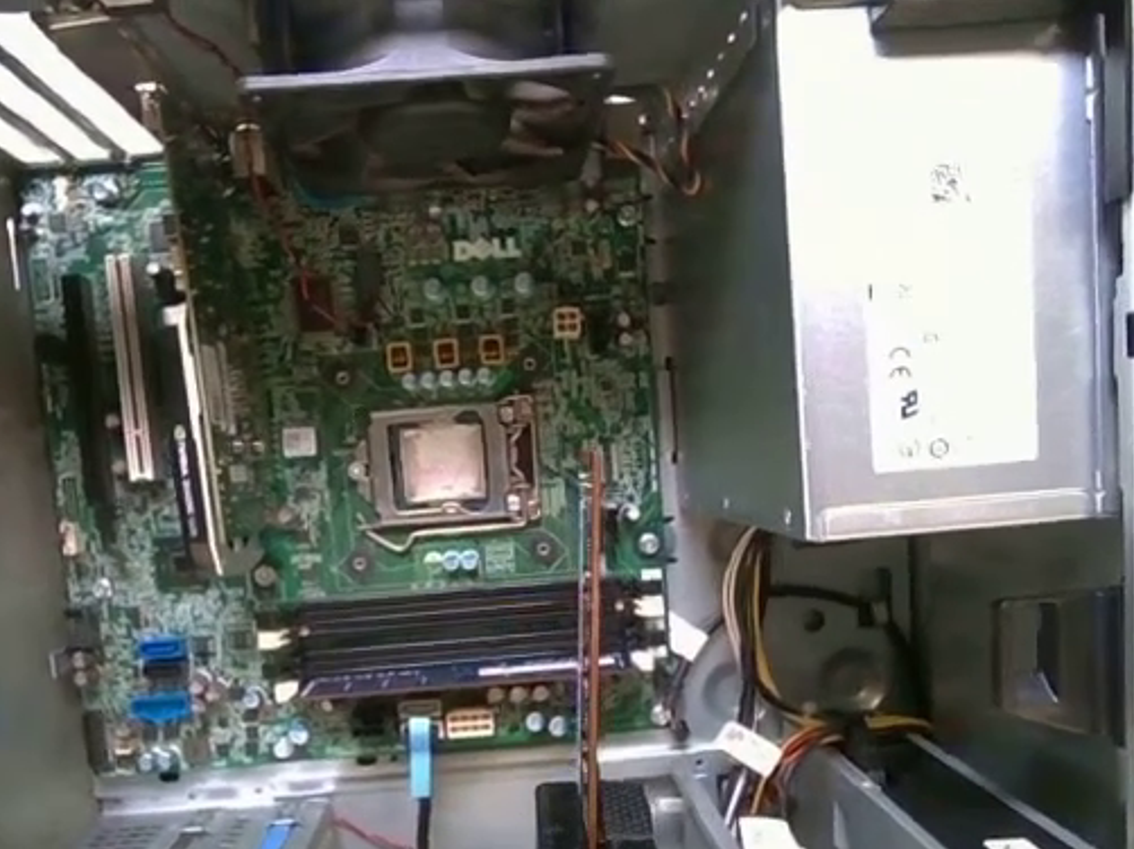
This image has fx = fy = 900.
Along its longest axis, the CPU socket measures 6.6 cm.
The CPU socket has a width of 4.6 cm.
